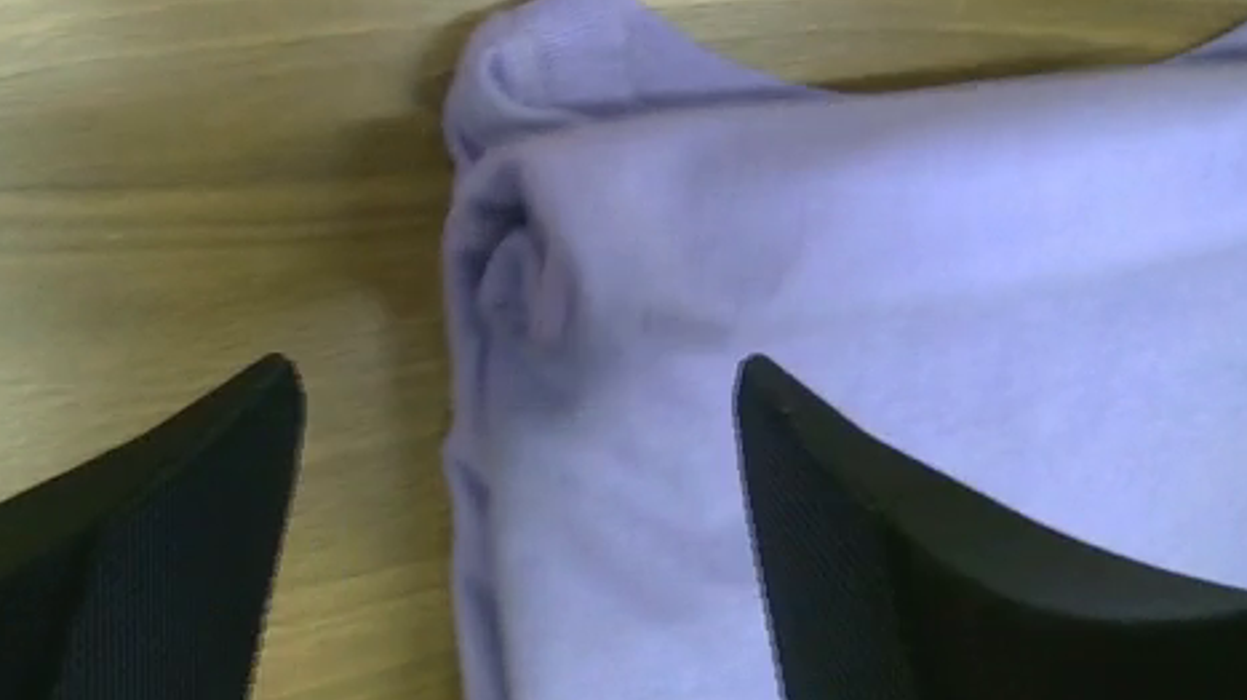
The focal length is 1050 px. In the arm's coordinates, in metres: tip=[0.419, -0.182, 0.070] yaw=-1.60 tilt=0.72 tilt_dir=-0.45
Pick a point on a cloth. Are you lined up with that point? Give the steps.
Cloth: pixel (1098, 289)
Going straight down, the gripper lands at: (444, 305)
Error right in the image ≈ 0.140 m
Error up in the image ≈ -0.007 m
Image right, in the arm's axes = (cos(yaw), sin(yaw)) = (cos(-1.60), sin(-1.60)) = (-0.029, -1.000)
Image up, in the arm's axes = (-sin(yaw), cos(yaw)) = (1.000, -0.029)
Move = error right × image right + error up × image up = 0.140 × (-0.029, -1.000) + (-0.007) × (1.000, -0.029) = (-0.011, -0.140) m
New position = tip + move = (0.419, -0.182) + (-0.011, -0.140) = (0.408, -0.322) m
Distance to move = √((-0.011)² + (-0.140)²) = 0.140 m
Lined up (within 0.02 m)? 0.140 ≥ 0.02, so no
